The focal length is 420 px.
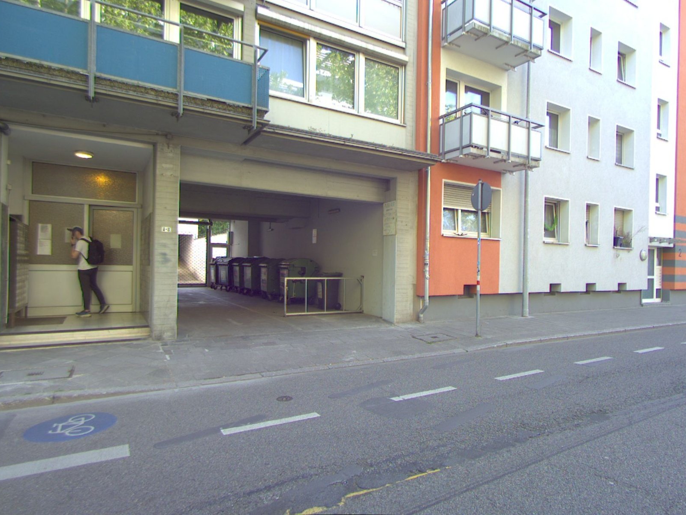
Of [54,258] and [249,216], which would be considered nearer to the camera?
[54,258]

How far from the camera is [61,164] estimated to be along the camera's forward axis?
891 cm

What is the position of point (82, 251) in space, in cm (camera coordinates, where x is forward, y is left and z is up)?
(860, 526, 11)

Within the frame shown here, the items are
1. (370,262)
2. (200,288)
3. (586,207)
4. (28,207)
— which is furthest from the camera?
(200,288)

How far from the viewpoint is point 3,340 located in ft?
22.0

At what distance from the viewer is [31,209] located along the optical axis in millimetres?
8652

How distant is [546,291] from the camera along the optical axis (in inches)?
510

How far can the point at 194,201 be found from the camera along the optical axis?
12.8m

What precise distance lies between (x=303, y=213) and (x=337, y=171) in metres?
4.89

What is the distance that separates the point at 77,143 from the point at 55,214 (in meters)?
2.03

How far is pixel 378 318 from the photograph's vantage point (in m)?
10.2

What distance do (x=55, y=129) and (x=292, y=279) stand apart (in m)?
7.47

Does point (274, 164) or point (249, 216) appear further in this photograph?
point (249, 216)

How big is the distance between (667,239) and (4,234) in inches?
811

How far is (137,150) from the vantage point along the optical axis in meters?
8.06

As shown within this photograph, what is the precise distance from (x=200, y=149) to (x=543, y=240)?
32.5 feet

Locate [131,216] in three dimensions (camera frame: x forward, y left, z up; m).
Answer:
(9.49, 4.71, 0.86)

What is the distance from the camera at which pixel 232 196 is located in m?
13.3

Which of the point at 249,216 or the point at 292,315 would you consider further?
the point at 249,216

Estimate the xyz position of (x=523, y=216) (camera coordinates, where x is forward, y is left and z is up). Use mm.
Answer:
(11785, -5076, 1104)

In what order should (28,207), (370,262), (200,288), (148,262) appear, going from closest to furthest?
(148,262)
(28,207)
(370,262)
(200,288)

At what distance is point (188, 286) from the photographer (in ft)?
61.4

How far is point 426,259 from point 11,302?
8305 millimetres
